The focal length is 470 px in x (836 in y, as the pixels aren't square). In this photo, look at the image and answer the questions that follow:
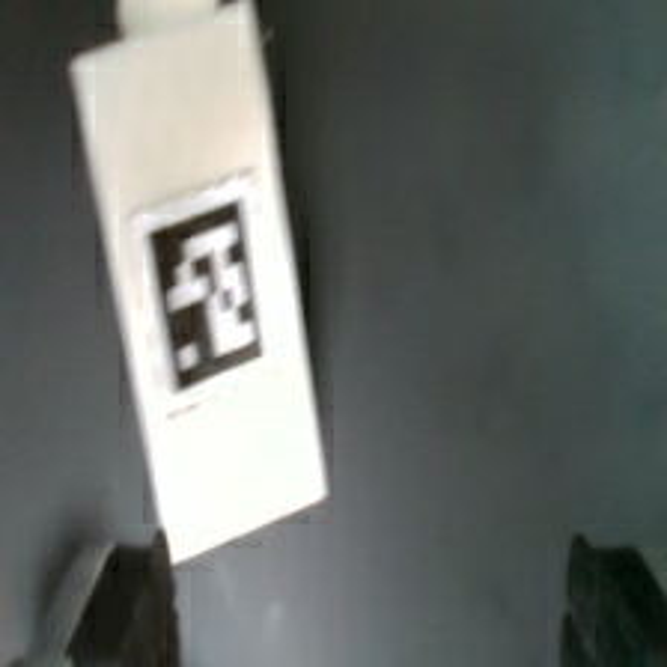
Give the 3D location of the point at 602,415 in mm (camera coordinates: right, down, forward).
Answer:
(84, 16, 150)

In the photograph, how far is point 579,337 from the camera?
0.481 feet

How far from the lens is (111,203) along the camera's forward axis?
9.5 centimetres

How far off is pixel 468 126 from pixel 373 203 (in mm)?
30

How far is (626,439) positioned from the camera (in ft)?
0.499

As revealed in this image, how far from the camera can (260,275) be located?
100 mm

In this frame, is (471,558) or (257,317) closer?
(257,317)

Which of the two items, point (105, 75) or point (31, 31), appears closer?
point (105, 75)

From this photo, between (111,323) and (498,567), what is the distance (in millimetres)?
125

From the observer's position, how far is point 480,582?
152mm

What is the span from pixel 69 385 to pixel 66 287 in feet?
0.051

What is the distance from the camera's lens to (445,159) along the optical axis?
13.6 centimetres

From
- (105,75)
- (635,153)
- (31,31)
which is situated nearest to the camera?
(105,75)

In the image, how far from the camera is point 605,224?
0.143 metres

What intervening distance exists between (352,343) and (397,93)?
0.042 metres

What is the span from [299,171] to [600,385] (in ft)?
0.332

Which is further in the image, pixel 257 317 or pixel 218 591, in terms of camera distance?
pixel 218 591

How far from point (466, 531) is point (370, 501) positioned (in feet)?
0.103

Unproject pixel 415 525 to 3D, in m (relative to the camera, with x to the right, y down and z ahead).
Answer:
(0.024, 0.035, 0.148)

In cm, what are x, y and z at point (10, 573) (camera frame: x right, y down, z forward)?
(-9.5, 4.0, 13.6)

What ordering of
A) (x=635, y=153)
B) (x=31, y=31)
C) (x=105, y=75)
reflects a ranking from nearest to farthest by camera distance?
1. (x=105, y=75)
2. (x=31, y=31)
3. (x=635, y=153)

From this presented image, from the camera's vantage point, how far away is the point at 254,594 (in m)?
0.144

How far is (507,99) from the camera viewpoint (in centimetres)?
13.6
